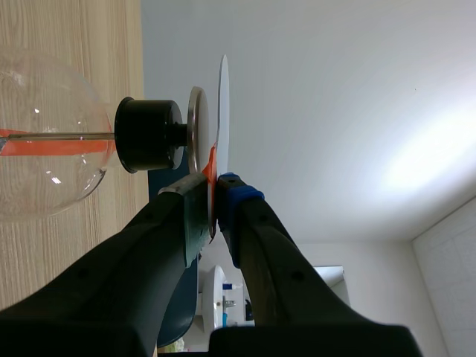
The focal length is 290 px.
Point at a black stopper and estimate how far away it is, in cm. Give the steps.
Location: (149, 129)
Edge pixels: (114, 135), (186, 135)
Size in pixels = 186 - 114 = 72 px
True size ~ 3.4 cm
Depth = focal length * true size / size in pixels = 290 * 3.4 / 72 = 13.7 cm
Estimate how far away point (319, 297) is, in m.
0.06
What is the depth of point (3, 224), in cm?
21.0
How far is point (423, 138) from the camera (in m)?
1.42
